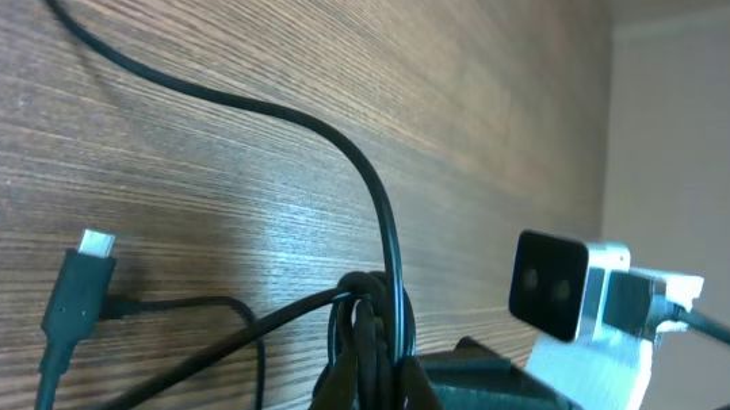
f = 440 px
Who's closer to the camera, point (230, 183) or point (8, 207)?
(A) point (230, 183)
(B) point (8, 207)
B
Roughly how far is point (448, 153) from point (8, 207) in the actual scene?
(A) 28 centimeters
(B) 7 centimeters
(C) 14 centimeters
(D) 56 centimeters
A
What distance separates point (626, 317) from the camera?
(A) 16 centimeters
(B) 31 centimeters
A
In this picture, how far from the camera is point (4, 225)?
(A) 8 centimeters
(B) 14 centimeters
B
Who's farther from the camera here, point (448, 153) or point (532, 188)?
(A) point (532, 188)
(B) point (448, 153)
A
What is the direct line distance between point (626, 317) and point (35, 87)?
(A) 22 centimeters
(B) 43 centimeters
A
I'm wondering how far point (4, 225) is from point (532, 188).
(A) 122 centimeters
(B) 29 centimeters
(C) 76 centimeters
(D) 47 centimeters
D
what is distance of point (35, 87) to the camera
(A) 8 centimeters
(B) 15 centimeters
B
